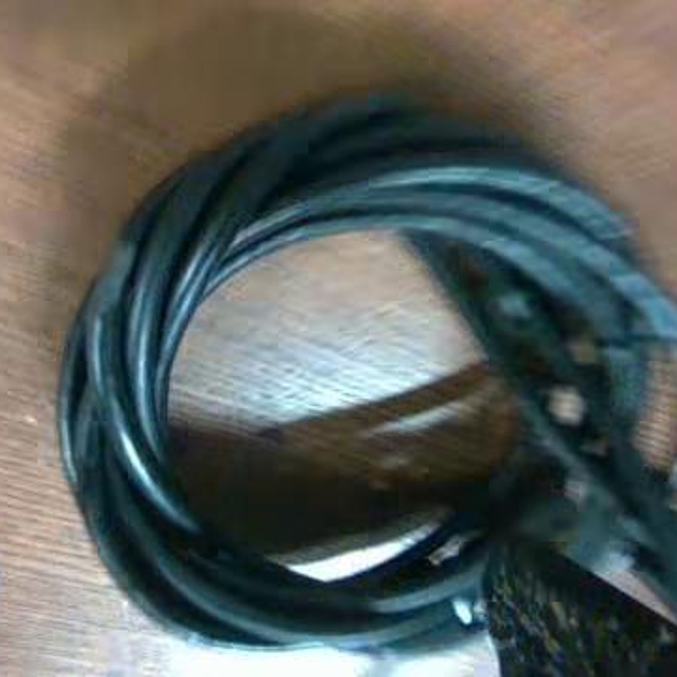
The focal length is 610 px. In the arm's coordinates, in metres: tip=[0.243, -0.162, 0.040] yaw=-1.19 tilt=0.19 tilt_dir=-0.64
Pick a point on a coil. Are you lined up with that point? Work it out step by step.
Coil: at (108, 377)
Spot straight below the gripper: (209, 408)
Error right in the image ≈ -0.020 m
Error up in the image ≈ 0.020 m
Image right, in the arm's axes = (cos(yaw), sin(yaw)) = (cos(-1.19), sin(-1.19)) = (0.372, -0.928)
Image up, in the arm's axes = (-sin(yaw), cos(yaw)) = (0.928, 0.372)
Move = error right × image right + error up × image up = -0.020 × (0.372, -0.928) + 0.020 × (0.928, 0.372) = (0.011, 0.026) m
Target = tip + move = (0.243, -0.162) + (0.011, 0.026) = (0.254, -0.136) m
Length of the move = √(0.011² + 0.026²) = 0.028 m
Lined up (within 0.02 m)? 0.028 ≥ 0.02, so no
